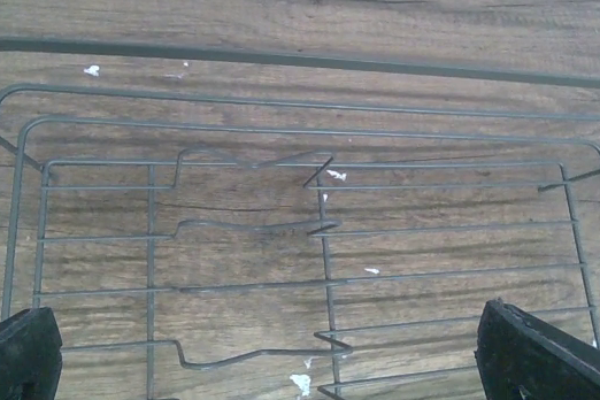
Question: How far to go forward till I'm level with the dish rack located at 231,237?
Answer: ~0.180 meters

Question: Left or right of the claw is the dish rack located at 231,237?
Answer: left

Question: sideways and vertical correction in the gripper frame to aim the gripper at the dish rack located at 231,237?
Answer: left 0.023 meters; down 0.094 meters

